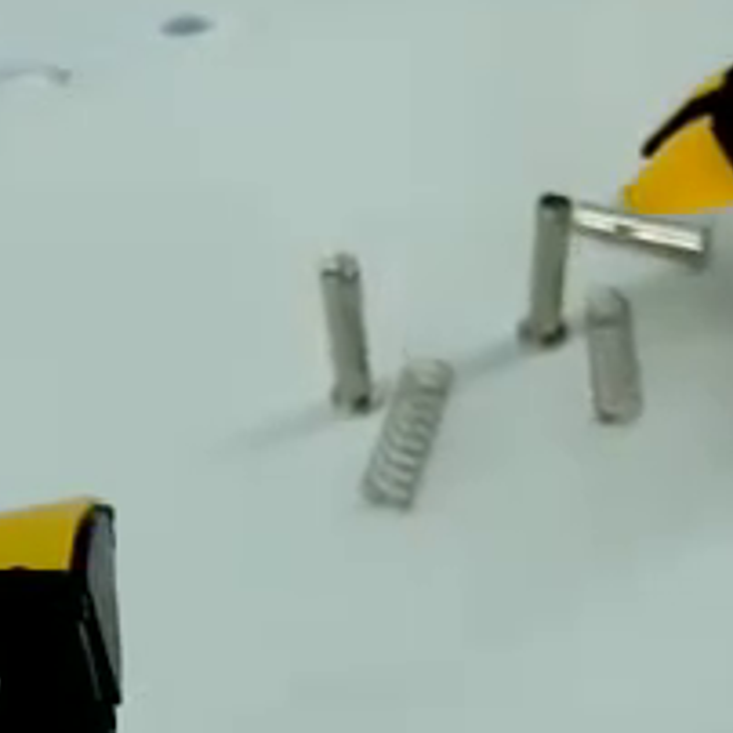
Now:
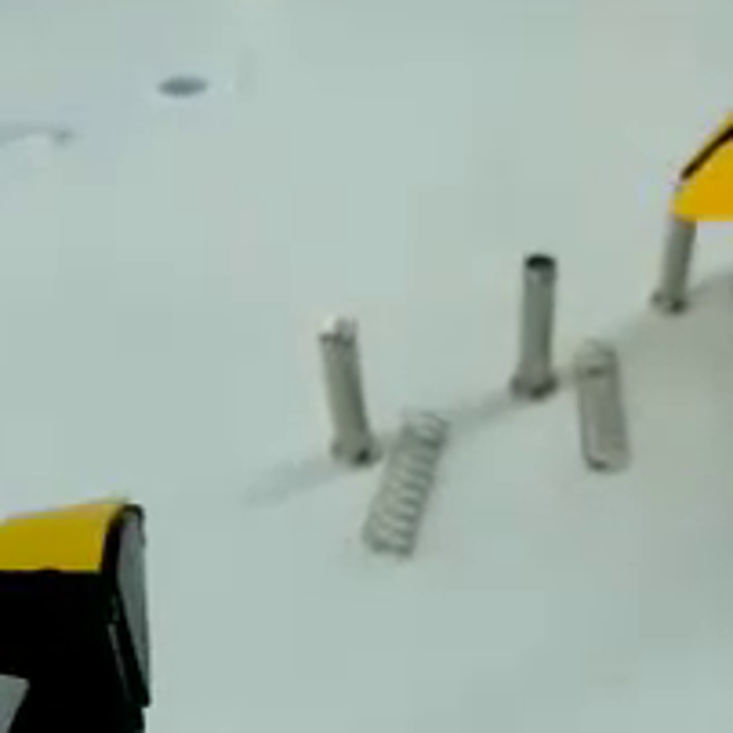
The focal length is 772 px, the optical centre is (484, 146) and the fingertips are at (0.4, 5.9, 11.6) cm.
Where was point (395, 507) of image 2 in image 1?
[396, 457]
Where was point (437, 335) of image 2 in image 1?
[442, 275]
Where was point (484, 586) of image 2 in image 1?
[488, 541]
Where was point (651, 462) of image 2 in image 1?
[663, 418]
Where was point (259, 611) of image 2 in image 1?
[253, 566]
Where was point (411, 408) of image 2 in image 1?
[415, 352]
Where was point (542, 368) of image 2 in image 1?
[552, 315]
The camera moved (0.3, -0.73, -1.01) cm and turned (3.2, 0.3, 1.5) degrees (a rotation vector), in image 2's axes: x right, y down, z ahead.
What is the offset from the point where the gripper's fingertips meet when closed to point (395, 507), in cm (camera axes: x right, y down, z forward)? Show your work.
Match in image 1: (396, 457)
Lens distortion: too large to triangulate
Estimated depth ≈ 22.9 cm
Right of the camera ≈ -2.9 cm
Down from the camera ≈ 11.7 cm
From the fingertips = (right, down, depth) - fingertips = (-2.9, 11.7, 22.9) - (0.4, 5.9, 11.6) = (-3.3, 5.8, 11.3) cm
Between the fingers? no
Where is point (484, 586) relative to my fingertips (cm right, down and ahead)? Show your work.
Match in image 1: (488, 541)
Lens distortion: too large to triangulate
Estimated depth ≈ 20.3 cm
Right of the camera ≈ 0.0 cm
Down from the camera ≈ 13.1 cm
From the fingertips = (right, down, depth) - fingertips = (0.0, 13.1, 20.3) - (0.4, 5.9, 11.6) = (-0.4, 7.2, 8.7) cm
Between the fingers? no
